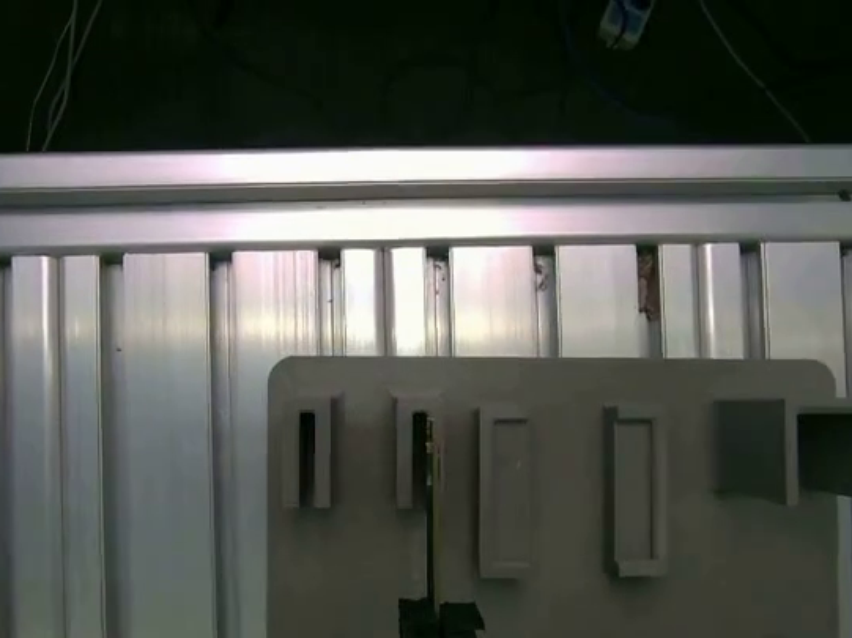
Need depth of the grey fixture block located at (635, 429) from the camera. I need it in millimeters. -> 215 millimeters
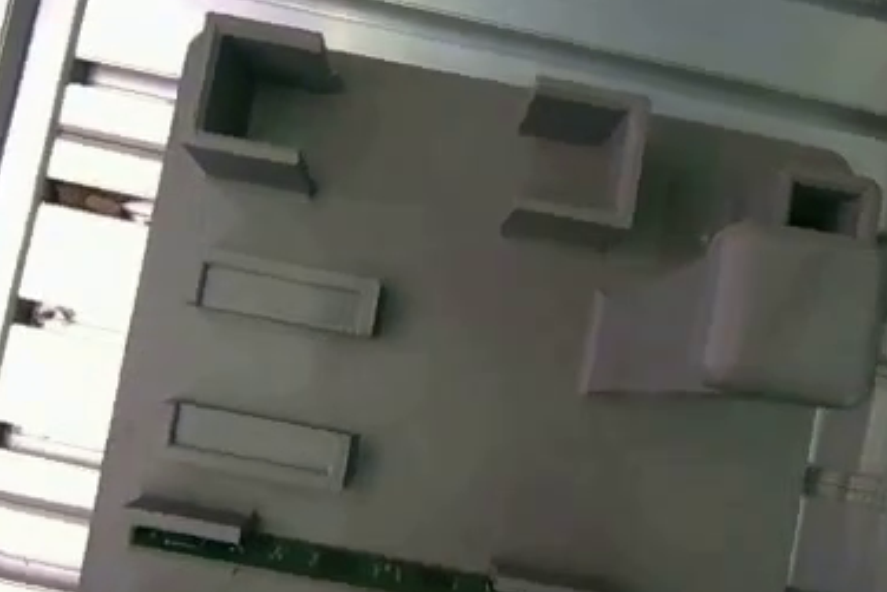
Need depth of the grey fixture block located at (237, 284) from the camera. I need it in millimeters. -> 283 millimeters
